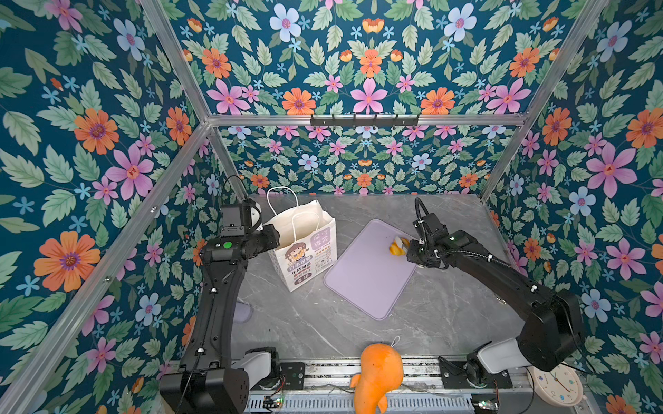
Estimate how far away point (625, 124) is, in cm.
62.5
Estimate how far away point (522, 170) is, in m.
1.006
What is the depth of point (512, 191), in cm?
107.6
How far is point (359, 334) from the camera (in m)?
0.837
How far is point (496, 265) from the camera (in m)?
0.522
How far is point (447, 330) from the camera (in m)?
0.844
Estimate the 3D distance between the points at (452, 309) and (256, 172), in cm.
99.6
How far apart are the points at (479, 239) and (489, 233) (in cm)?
6.0
